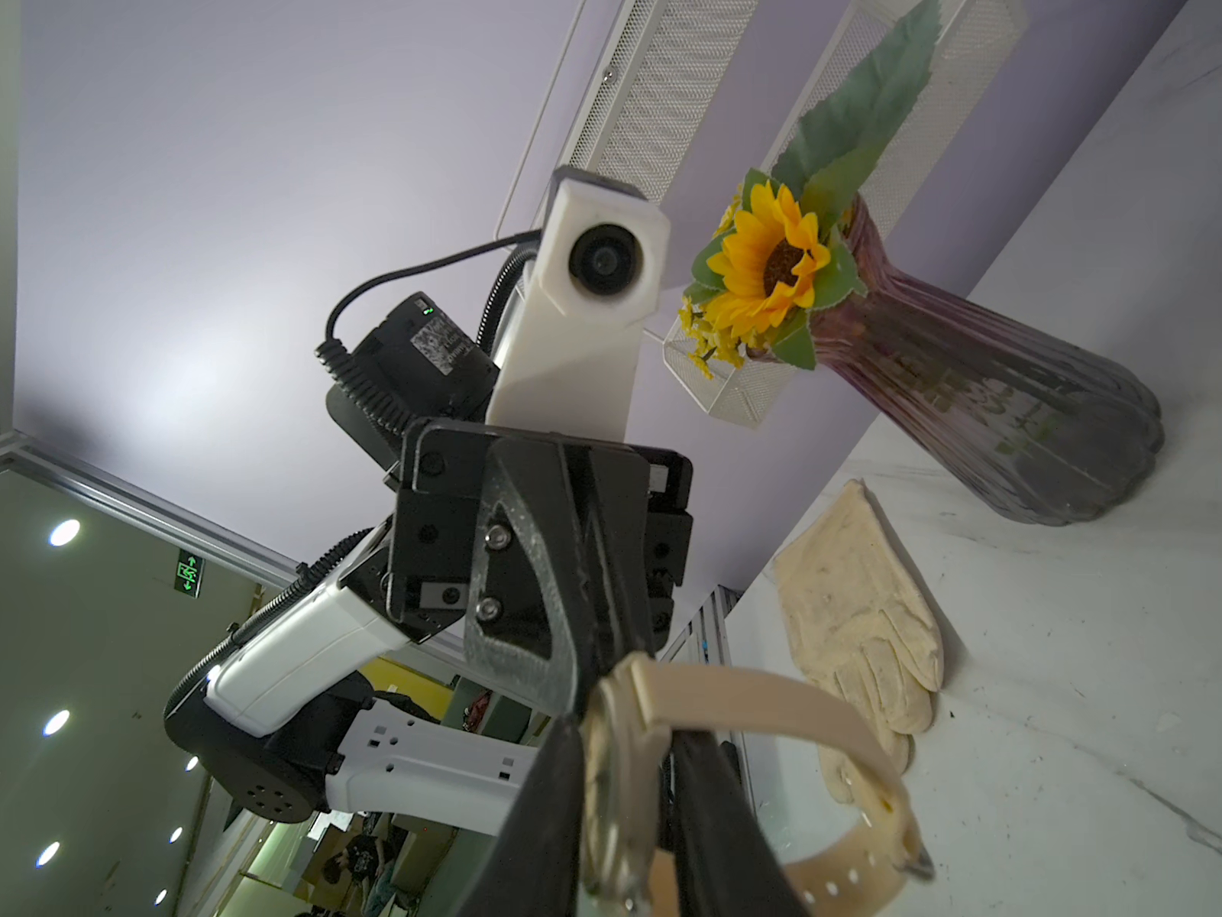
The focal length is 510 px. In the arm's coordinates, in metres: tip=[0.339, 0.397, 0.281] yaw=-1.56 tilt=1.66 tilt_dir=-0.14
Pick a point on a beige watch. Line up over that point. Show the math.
Beige watch: at (654, 698)
Spot straight below the gripper: (864, 864)
Error right in the image ≈ 0.018 m (measured parallel to the ground, though from here the point appears left of the landing spot)
Error up in the image ≈ -0.012 m (measured parallel to the ground, though from here the point appears above the landing spot)
Image right, in the arm's axes = (cos(yaw), sin(yaw)) = (cos(-1.56), sin(-1.56)) = (0.011, -1.000)
Image up, in the arm's axes = (-sin(yaw), cos(yaw)) = (1.000, 0.011)
Move = error right × image right + error up × image up = 0.018 × (0.011, -1.000) + (-0.012) × (1.000, 0.011) = (-0.012, -0.018) m
New position = tip + move = (0.339, 0.397) + (-0.012, -0.018) = (0.327, 0.379) m
Length of the move = √((-0.012)² + (-0.018)²) = 0.022 m
Lined up before the move (within 0.02 m)? 0.022 ≥ 0.02, so no
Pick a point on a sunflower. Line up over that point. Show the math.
Sunflower: at (771, 256)
Spot straight below the gripper: (864, 864)
Error right in the image ≈ 0.115 m (measured parallel to the ground, though from here the point appears left of the landing spot)
Error up in the image ≈ 0.210 m
Image right, in the arm's axes = (cos(yaw), sin(yaw)) = (cos(-1.56), sin(-1.56)) = (0.011, -1.000)
Image up, in the arm's axes = (-sin(yaw), cos(yaw)) = (1.000, 0.011)
Move = error right × image right + error up × image up = 0.115 × (0.011, -1.000) + 0.210 × (1.000, 0.011) = (0.211, -0.113) m
New position = tip + move = (0.339, 0.397) + (0.211, -0.113) = (0.550, 0.284) m
Length of the move = √(0.211² + (-0.113)²) = 0.239 m
Lined up before the move (within 0.02 m)? 0.239 ≥ 0.02, so no
